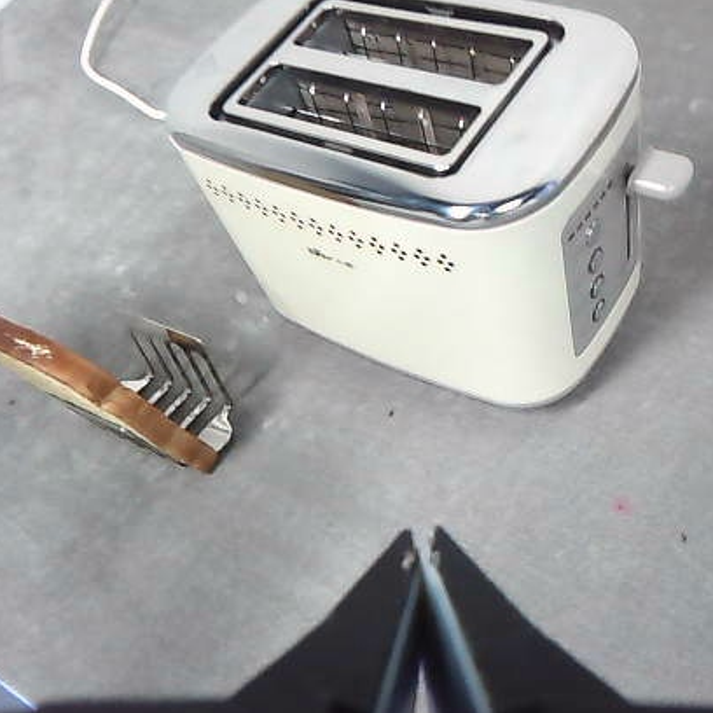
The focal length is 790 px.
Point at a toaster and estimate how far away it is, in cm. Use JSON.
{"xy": [427, 208], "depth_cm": 35.3}
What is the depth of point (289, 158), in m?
0.389
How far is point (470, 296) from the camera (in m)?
0.390
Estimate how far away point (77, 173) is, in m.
0.729
